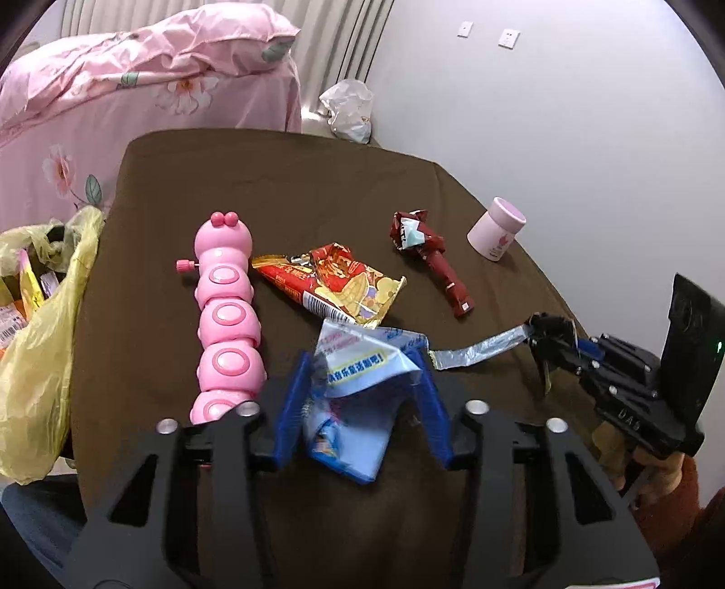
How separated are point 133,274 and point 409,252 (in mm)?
225

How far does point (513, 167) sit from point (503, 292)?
2.433 ft

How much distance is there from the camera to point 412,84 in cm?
122.7

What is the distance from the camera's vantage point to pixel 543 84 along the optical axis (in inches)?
21.95

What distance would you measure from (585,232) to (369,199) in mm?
670

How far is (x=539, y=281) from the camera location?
344 mm

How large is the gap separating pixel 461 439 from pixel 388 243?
211 millimetres

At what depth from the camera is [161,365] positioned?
0.11m

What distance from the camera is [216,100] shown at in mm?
321

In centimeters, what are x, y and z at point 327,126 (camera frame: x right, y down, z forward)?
(-22.4, -114.6, 170.4)

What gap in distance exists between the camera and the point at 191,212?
19.1cm

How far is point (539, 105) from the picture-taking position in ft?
1.98

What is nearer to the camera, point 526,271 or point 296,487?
point 296,487

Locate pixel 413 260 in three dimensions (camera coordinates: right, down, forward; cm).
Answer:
(5.0, -2.8, 25.5)

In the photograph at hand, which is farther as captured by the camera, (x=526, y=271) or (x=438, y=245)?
(x=526, y=271)

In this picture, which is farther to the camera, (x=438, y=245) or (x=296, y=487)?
(x=438, y=245)

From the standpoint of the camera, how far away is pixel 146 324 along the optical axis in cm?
12.3
